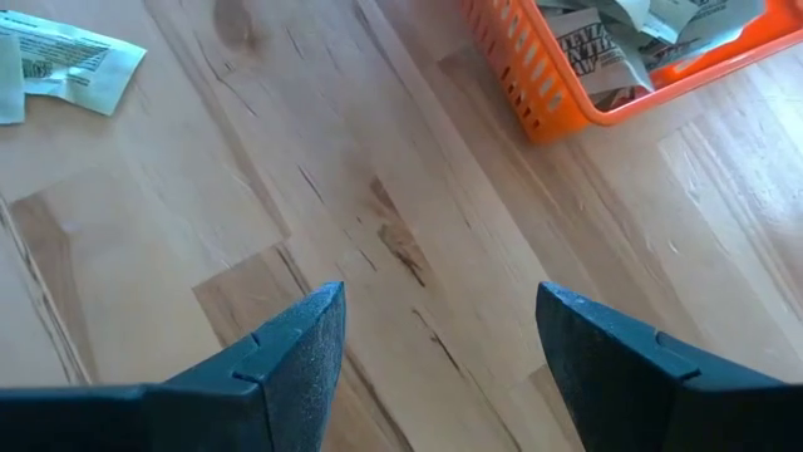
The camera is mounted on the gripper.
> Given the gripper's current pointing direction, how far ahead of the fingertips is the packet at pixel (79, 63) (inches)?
3.5 in along the approach axis.
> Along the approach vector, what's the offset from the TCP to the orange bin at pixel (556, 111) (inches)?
About 2.6 in, forward only.
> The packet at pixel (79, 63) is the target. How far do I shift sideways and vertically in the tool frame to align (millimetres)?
Move 149 mm to the left and 61 mm up.
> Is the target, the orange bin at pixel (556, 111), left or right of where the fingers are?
Hmm, right.
